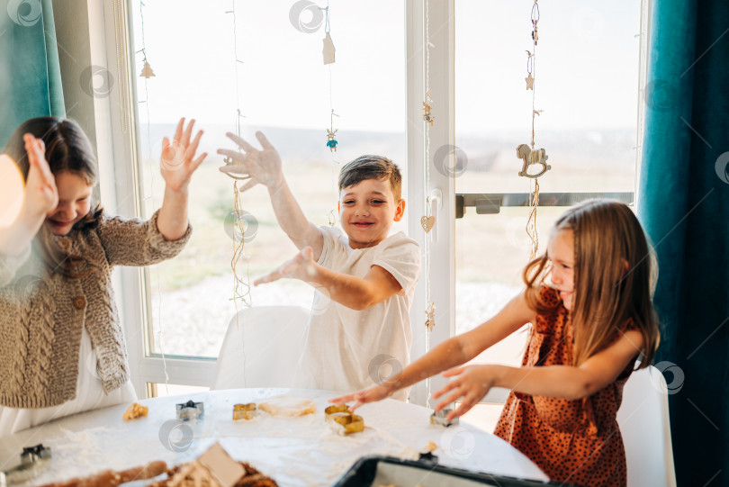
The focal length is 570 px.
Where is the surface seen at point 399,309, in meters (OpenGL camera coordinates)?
(0.08, -0.15, -1.31)

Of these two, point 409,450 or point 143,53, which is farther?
point 143,53

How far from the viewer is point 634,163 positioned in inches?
54.2

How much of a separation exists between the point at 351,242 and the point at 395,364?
29 centimetres

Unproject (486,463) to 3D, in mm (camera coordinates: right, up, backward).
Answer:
(185, -333, -862)

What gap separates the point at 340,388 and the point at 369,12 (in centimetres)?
91

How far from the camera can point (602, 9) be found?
1.34 m

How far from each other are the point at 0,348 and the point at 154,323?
594 mm

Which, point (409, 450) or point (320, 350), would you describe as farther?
point (320, 350)

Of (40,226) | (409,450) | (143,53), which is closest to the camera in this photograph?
(40,226)

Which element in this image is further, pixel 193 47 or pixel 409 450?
pixel 193 47

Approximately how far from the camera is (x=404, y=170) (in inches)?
57.6

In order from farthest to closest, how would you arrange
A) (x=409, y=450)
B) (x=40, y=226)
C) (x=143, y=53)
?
1. (x=143, y=53)
2. (x=409, y=450)
3. (x=40, y=226)

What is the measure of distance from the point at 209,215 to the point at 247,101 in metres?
0.32

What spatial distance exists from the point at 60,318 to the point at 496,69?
1.11 meters

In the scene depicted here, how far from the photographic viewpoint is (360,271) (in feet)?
4.24

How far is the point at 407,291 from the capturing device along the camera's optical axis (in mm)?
1278

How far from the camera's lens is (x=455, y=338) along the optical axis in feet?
3.53

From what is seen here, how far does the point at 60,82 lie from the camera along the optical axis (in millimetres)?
1005

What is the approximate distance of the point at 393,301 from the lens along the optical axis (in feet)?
4.25

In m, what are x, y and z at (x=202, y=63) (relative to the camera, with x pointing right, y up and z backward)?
(-0.38, 0.42, -1.34)

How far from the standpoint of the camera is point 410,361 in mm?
1406

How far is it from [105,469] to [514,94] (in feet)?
3.86
